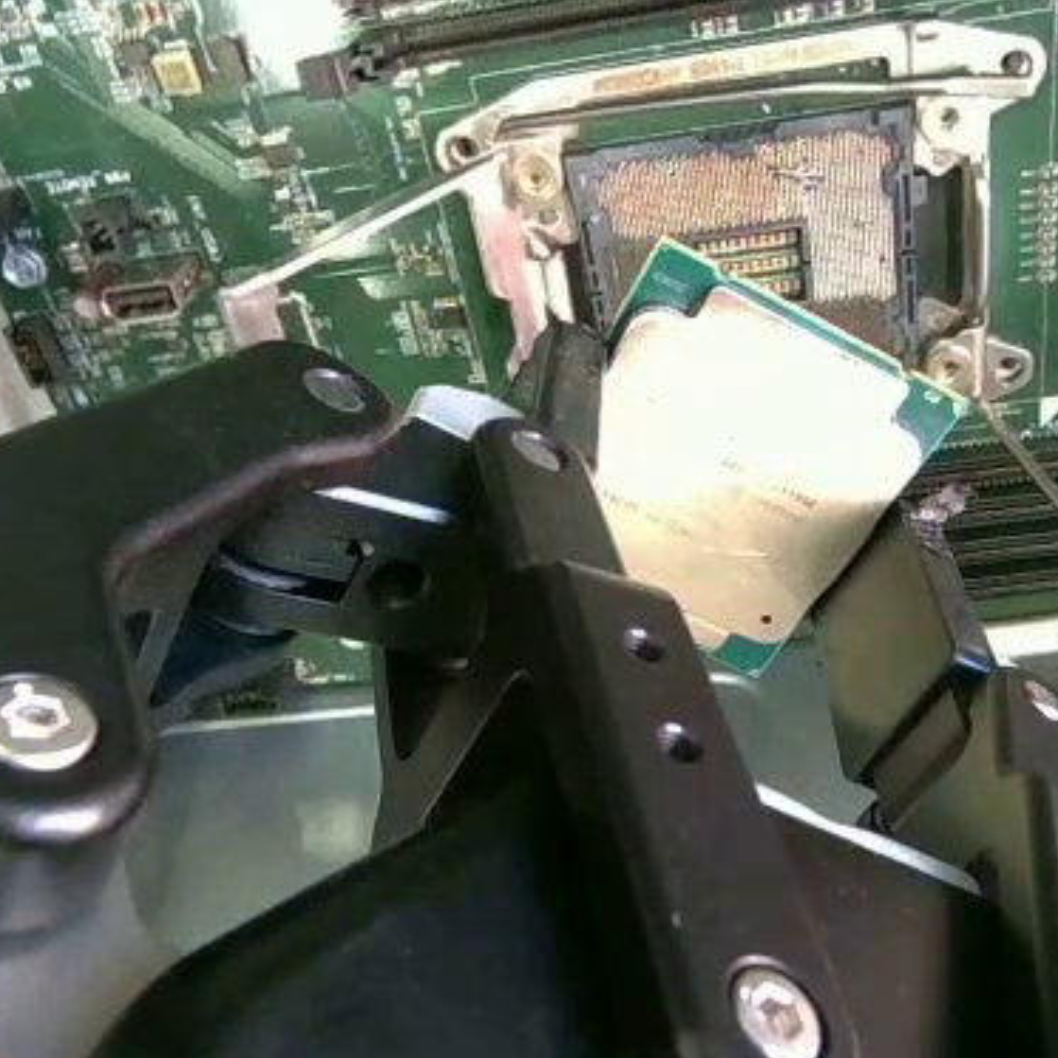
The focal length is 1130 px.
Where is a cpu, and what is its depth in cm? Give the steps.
Position in the image: (755, 469)
Edges: (604, 346), (861, 546)
Apparent size = sqrt((861 - 604)^2 + (546 - 346)^2) = 326 px
Real size ≈ 4.5 cm
Depth = focal length * real size / apparent size = 1130 * 4.5 / 326 = 15.6 cm
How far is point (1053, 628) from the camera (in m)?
0.251
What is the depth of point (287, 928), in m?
0.061
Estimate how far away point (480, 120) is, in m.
0.191
